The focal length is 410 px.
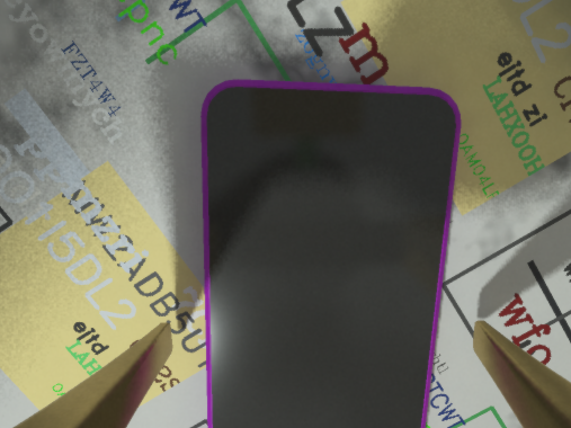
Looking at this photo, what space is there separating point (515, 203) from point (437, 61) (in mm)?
48

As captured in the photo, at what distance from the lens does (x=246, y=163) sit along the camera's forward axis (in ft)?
0.367

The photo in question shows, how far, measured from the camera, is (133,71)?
0.116m

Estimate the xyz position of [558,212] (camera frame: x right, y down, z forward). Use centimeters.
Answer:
(8.2, 0.0, 11.9)

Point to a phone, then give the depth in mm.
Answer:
(322, 273), 119 mm

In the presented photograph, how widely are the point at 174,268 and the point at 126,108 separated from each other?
0.160 feet

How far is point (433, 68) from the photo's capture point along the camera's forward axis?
0.111 m

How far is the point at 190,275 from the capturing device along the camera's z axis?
5.11 inches

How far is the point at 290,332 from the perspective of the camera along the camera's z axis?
124mm

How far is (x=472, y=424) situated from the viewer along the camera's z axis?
0.138 metres

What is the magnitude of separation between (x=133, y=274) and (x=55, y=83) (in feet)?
0.191

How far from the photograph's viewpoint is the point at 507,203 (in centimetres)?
11.9

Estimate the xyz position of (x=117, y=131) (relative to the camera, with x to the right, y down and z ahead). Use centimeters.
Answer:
(-4.7, -2.4, 12.0)

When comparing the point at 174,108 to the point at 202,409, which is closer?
the point at 174,108

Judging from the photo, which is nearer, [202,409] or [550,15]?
[550,15]

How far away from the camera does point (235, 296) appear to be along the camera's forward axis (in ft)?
0.399

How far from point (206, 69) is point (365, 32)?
45mm
